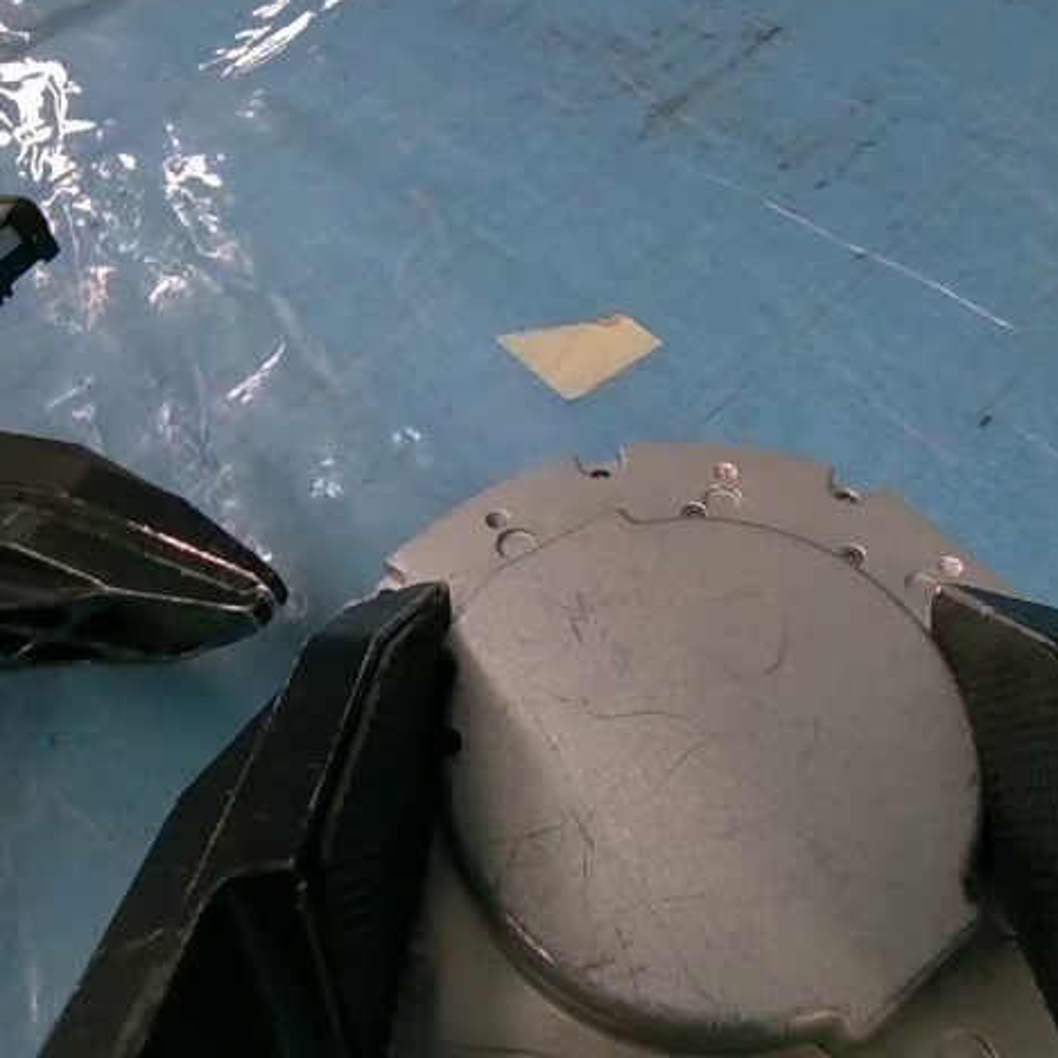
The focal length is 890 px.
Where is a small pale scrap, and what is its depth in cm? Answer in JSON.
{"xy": [579, 356], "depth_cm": 19.3}
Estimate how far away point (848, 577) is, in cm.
9.8
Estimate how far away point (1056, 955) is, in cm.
7.4
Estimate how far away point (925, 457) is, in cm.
16.0
